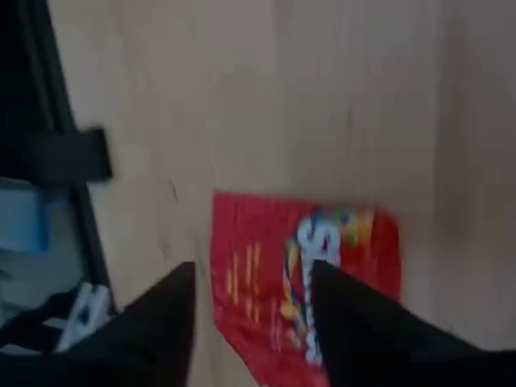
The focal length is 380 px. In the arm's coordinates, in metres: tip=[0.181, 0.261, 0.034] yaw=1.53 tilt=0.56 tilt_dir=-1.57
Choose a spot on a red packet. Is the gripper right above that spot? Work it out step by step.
Red packet: pixel (259, 277)
Spot straight below the gripper: (283, 239)
Offset right in the image ≈ -0.007 m
Offset up in the image ≈ -0.017 m
Image right, in the arm's axes = (cos(yaw), sin(yaw)) = (cos(1.53), sin(1.53)) = (0.041, 0.999)
Image up, in the arm's axes = (-sin(yaw), cos(yaw)) = (-0.999, 0.041)
Move = offset right · image right + offset up · image up = -0.007 · (0.041, 0.999) + (-0.017) · (-0.999, 0.041) = (0.017, -0.008) m
Target = tip + move = (0.181, 0.261) + (0.017, -0.008) = (0.198, 0.253) m
Length of the move = √(0.017² + (-0.008)²) = 0.019 m
Lined up (within 0.02 m)? 0.019 < 0.02, so yes
